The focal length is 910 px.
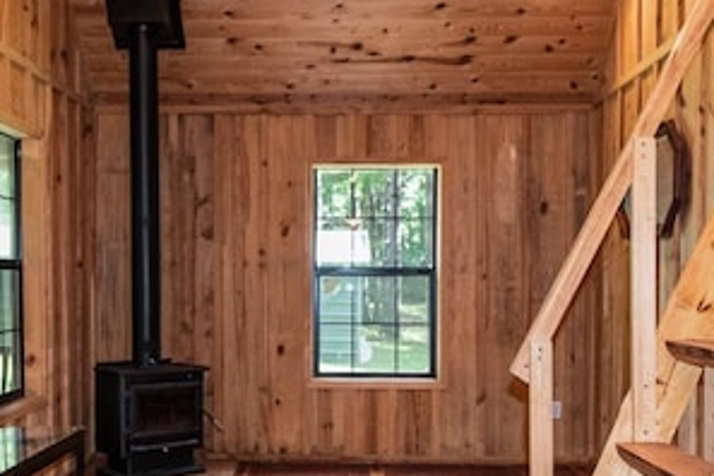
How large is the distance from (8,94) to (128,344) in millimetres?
2217

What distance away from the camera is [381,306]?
6.61 metres

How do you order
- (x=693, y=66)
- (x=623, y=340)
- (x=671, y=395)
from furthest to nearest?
(x=623, y=340), (x=693, y=66), (x=671, y=395)

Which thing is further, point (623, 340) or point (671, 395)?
point (623, 340)

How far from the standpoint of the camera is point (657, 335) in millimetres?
2203

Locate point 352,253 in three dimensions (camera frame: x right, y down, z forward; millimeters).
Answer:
(-41, 121, 6607)

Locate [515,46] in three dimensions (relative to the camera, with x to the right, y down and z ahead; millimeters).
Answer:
(1022, -1228, 6146)

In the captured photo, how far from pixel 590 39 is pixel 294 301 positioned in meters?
2.62

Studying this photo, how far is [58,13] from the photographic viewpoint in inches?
223

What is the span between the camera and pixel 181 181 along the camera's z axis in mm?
6518

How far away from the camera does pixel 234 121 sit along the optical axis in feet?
21.5

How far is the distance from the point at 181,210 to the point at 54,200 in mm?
1205

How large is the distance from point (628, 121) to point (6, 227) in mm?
3690

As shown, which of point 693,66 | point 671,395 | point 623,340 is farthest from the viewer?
point 623,340

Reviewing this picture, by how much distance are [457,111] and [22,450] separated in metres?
3.92

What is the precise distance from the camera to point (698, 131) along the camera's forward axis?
180 inches

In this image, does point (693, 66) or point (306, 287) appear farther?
point (306, 287)

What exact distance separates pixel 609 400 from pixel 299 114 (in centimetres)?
287

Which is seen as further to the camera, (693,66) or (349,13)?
(349,13)

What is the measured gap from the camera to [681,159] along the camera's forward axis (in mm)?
4653

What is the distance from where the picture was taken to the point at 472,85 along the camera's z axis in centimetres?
643

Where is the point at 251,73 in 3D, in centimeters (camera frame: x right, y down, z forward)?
(-73, -111, 632)

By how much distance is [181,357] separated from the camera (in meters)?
6.46
